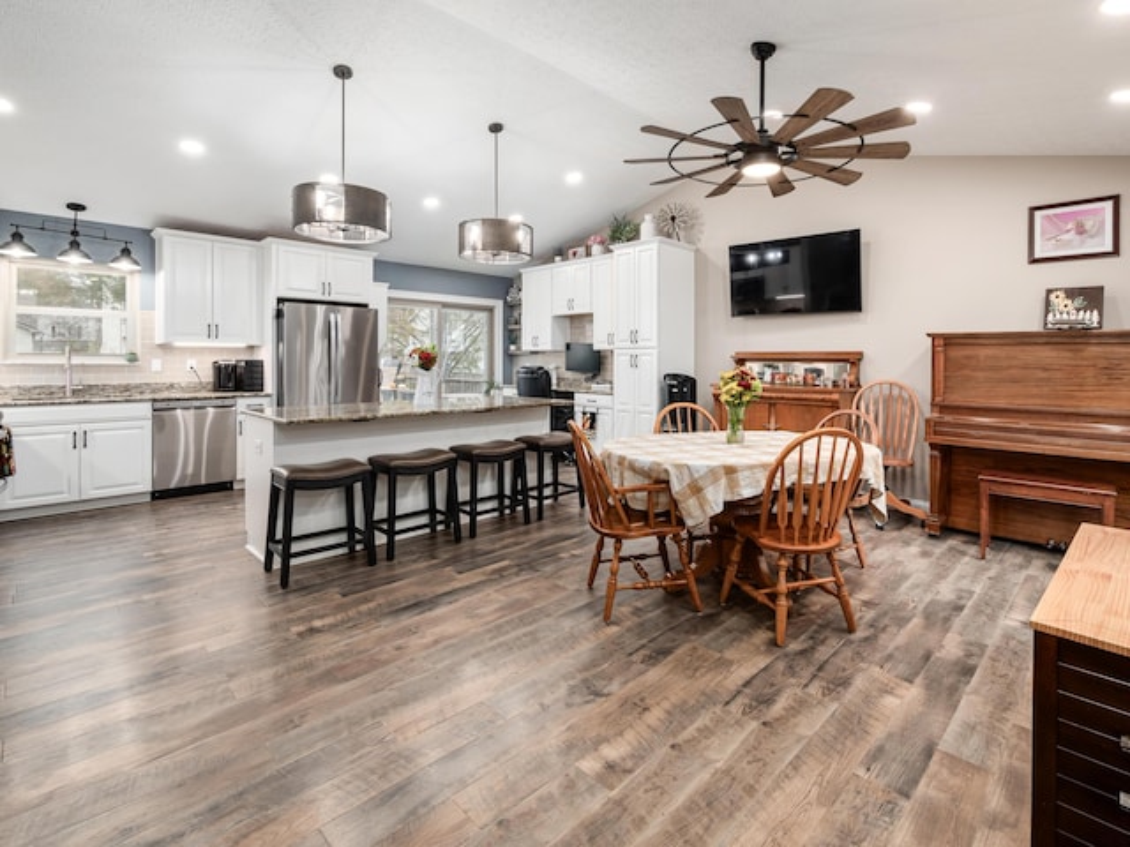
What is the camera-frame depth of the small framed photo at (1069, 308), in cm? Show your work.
Opposite edges: (1044, 308), (1103, 308)
Real span across the view ≈ 39.1 cm
Span in the image = 1103 − 1044 = 59 px
Focal length ≈ 610 px
Distance = focal length × real span / span in the image = 610 × 39.1 / 59 = 404.3 cm
